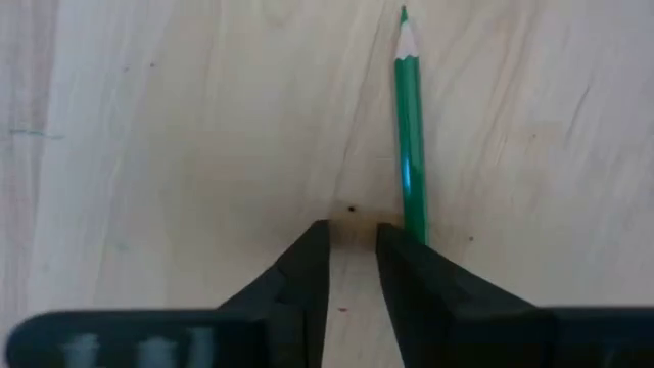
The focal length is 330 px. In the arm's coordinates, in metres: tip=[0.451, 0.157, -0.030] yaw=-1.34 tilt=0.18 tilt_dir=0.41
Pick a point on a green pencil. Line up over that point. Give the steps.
Green pencil: pixel (410, 133)
Where the gripper would land: (357, 239)
Gap right in the image ≈ 0.009 m
Gap up in the image ≈ 0.036 m
Image right, in the arm's axes = (cos(yaw), sin(yaw)) = (cos(-1.34), sin(-1.34)) = (0.229, -0.973)
Image up, in the arm's axes = (-sin(yaw), cos(yaw)) = (0.973, 0.229)
Move = gap right · image right + gap up · image up = 0.009 · (0.229, -0.973) + 0.036 · (0.973, 0.229) = (0.037, -0.001) m
Goal = tip + move = (0.451, 0.157) + (0.037, -0.001) = (0.488, 0.156) m
Distance to move = √(0.037² + (-0.001)²) = 0.037 m
Lined up to begin with (within 0.02 m)? 0.037 ≥ 0.02, so no
